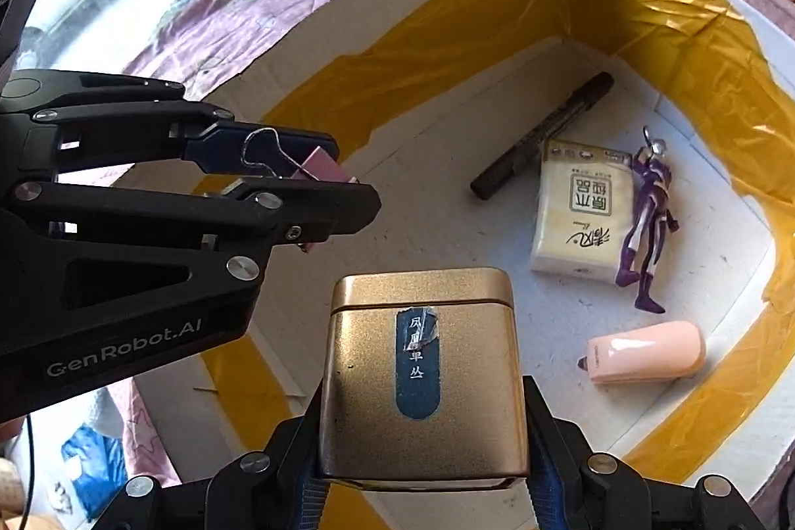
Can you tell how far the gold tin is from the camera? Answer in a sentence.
From the lens, the gold tin is about 8.4 cm away.

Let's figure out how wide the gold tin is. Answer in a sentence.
In reality, the gold tin is 4.4 cm wide.

